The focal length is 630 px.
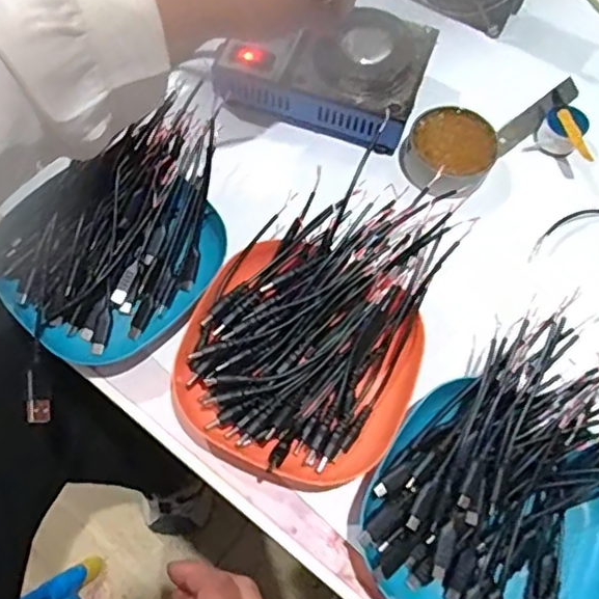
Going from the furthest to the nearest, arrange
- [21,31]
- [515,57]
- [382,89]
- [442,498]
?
[515,57] > [382,89] > [442,498] > [21,31]

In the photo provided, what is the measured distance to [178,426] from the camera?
1.296ft

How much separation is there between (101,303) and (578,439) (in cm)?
29.7

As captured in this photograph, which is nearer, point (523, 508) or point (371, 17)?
point (523, 508)

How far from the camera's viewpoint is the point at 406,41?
1.489ft

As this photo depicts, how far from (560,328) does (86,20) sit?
12.33 inches

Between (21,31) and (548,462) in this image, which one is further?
(548,462)

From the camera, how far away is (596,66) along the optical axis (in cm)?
52.1

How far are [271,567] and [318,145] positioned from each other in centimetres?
60.0

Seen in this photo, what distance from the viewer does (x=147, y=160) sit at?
420mm

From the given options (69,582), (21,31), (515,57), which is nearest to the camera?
(21,31)

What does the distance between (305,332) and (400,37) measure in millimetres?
233

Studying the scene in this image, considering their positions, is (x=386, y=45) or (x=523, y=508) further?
(x=386, y=45)

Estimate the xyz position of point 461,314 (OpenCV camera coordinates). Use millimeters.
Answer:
(109, 9, 435)

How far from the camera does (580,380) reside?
0.376m

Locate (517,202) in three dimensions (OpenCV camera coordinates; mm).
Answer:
(160, -72, 467)

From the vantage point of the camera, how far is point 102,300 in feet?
1.327

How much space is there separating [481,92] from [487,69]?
0.085 ft

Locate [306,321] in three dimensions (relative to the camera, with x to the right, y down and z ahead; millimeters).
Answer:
(4, 13, 396)

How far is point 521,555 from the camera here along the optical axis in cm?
36.9

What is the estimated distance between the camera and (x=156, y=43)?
320 millimetres

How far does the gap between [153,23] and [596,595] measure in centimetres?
37.9

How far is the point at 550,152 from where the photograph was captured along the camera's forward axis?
48.3 cm
